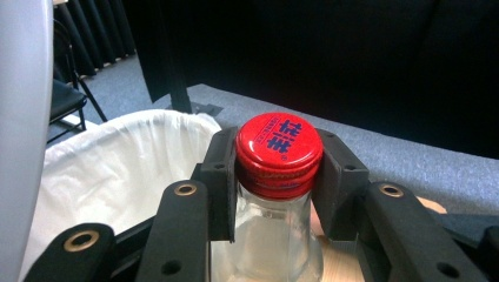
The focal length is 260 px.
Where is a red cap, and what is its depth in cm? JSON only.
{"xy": [278, 139], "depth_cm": 9.3}
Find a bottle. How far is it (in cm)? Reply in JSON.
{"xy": [265, 188], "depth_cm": 8.7}
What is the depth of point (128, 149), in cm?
31.2
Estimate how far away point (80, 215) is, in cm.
30.1
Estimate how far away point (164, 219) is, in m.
0.061
